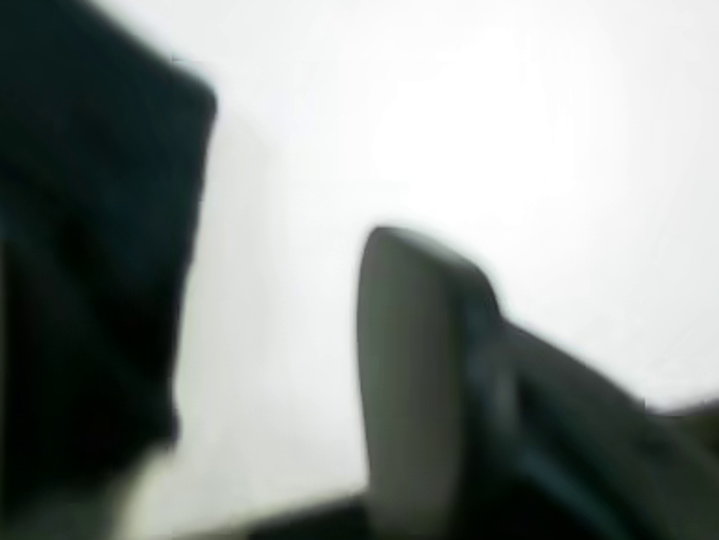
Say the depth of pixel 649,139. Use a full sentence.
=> Pixel 649,139 appears at a camera distance of 0.187 metres.
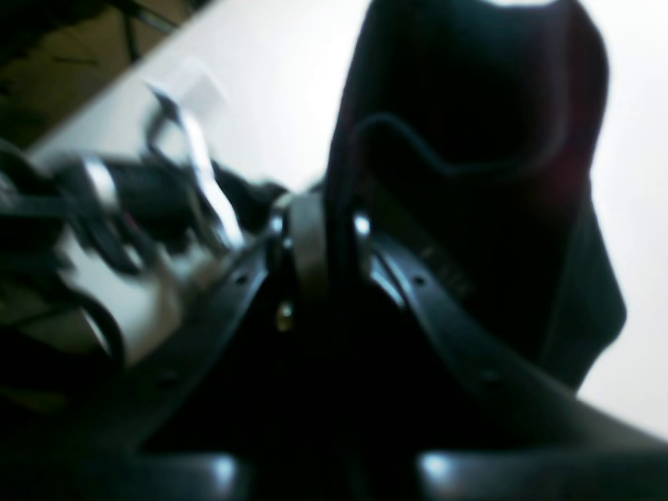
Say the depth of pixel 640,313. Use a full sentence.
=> Pixel 640,313 appears at a camera distance of 0.241 metres.
